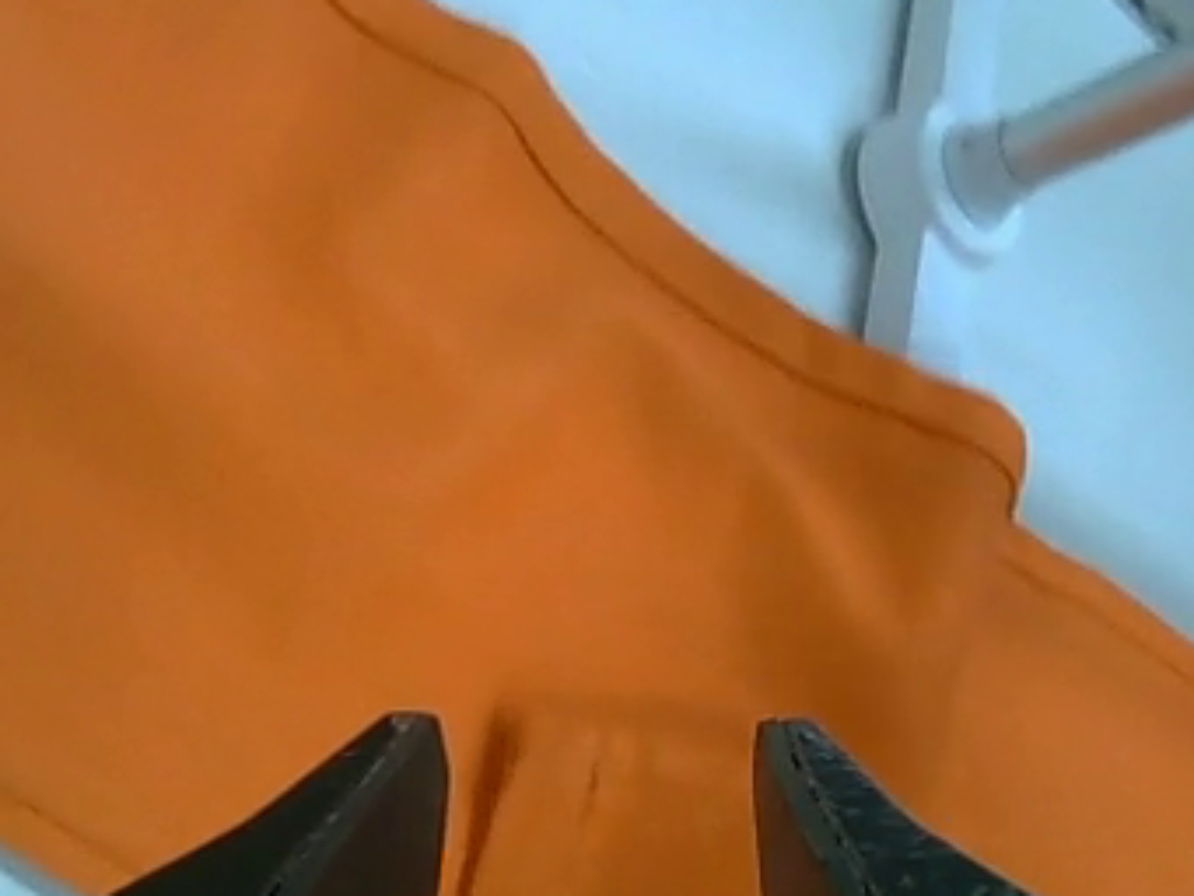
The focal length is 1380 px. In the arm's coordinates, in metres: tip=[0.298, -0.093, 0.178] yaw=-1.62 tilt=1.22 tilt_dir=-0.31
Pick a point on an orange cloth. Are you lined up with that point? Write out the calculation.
Orange cloth: at (103, 351)
Spot straight below the gripper: (143, 830)
Offset right in the image ≈ -0.018 m
Offset up in the image ≈ 0.100 m
Image right, in the arm's axes = (cos(yaw), sin(yaw)) = (cos(-1.62), sin(-1.62)) = (-0.049, -0.999)
Image up, in the arm's axes = (-sin(yaw), cos(yaw)) = (0.999, -0.049)
Move = offset right × image right + offset up × image up = -0.018 × (-0.049, -0.999) + 0.100 × (0.999, -0.049) = (0.101, 0.013) m
Target = tip + move = (0.298, -0.093) + (0.101, 0.013) = (0.399, -0.080) m
Length of the move = √(0.101² + 0.013²) = 0.102 m
Lined up (within 0.02 m)? 0.102 ≥ 0.02, so no
